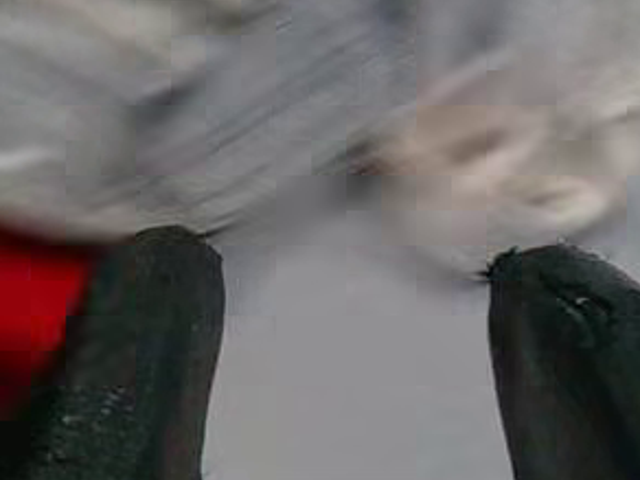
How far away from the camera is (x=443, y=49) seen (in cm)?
34.4

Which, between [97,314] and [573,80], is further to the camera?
[573,80]

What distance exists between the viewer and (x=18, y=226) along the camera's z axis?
27.1 centimetres

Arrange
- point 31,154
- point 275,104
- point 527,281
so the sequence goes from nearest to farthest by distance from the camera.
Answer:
point 527,281
point 31,154
point 275,104

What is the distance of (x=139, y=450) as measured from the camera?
6.2 cm

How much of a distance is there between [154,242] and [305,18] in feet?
0.875

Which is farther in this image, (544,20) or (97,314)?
(544,20)

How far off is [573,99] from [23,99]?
0.218m

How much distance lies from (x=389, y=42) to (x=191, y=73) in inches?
3.02

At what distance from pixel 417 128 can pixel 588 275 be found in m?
0.256

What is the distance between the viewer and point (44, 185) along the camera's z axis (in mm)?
273

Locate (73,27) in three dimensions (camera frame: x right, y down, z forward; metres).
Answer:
(-0.083, -0.072, 0.297)

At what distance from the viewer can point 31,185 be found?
0.881 feet

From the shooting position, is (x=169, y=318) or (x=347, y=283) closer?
(x=169, y=318)

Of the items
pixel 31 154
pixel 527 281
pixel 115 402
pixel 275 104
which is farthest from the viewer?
pixel 275 104

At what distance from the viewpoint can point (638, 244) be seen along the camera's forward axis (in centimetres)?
33.0

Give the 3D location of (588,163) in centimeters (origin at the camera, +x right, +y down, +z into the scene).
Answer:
(10.8, -3.1, 36.4)

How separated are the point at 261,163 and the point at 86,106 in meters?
0.079

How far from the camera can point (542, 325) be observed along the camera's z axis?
0.085 m

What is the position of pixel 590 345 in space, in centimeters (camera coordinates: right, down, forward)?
(2.2, 0.9, 7.5)

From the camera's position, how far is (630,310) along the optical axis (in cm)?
7.7

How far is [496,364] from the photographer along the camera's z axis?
0.105m

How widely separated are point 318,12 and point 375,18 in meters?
0.022
